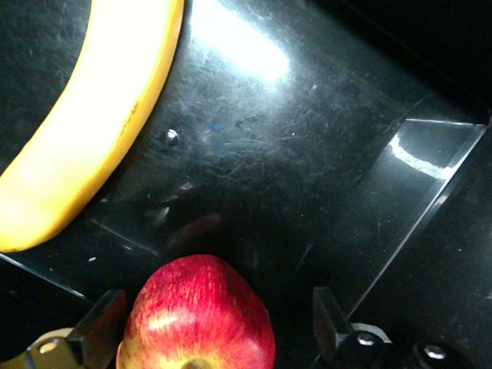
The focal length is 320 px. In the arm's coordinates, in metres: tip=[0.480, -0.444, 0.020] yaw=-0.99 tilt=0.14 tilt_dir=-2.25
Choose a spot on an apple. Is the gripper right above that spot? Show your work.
Apple: at (198, 317)
Going straight down, the gripper lands at: (221, 295)
Error right in the picture ≈ -0.007 m
Error up in the picture ≈ 0.014 m (measured in the arm's xy plane; from this camera angle, the point appears below the landing spot)
Picture right, in the arm's axes = (cos(yaw), sin(yaw)) = (cos(-0.99), sin(-0.99)) = (0.549, -0.836)
Picture up, in the arm's axes = (-sin(yaw), cos(yaw)) = (0.836, 0.549)
Move = error right × picture right + error up × picture up = -0.007 × (0.549, -0.836) + 0.014 × (0.836, 0.549) = (0.008, 0.014) m
New position = tip + move = (0.480, -0.444) + (0.008, 0.014) = (0.488, -0.430) m
Distance to move = √(0.008² + 0.014²) = 0.016 m
Lined up (within 0.02 m)? 0.016 < 0.02, so yes
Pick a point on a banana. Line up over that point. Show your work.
Banana: at (97, 117)
Going straight down, the gripper lands at: (221, 295)
Error right in the picture ≈ -0.049 m
Error up in the picture ≈ 0.092 m
Picture right, in the arm's axes = (cos(yaw), sin(yaw)) = (cos(-0.99), sin(-0.99)) = (0.549, -0.836)
Picture up, in the arm's axes = (-sin(yaw), cos(yaw)) = (0.836, 0.549)
Move = error right × picture right + error up × picture up = -0.049 × (0.549, -0.836) + 0.092 × (0.836, 0.549) = (0.050, 0.091) m
New position = tip + move = (0.480, -0.444) + (0.050, 0.091) = (0.530, -0.353) m
Distance to move = √(0.050² + 0.091²) = 0.104 m
Lined up already (within 0.02 m)? 0.104 ≥ 0.02, so no
